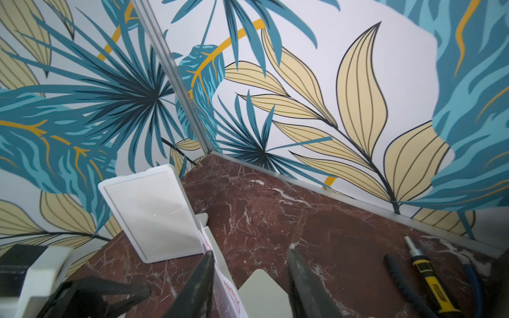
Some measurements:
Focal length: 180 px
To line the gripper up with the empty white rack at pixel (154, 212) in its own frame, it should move 21.5cm left and 19.2cm down.
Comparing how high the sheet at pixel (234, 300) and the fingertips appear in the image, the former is lower.
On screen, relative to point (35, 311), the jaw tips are higher.
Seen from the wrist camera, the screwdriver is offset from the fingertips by 27.8cm right.
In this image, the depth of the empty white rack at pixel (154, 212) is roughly 39.6cm.
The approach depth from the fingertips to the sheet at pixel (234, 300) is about 2.4cm.
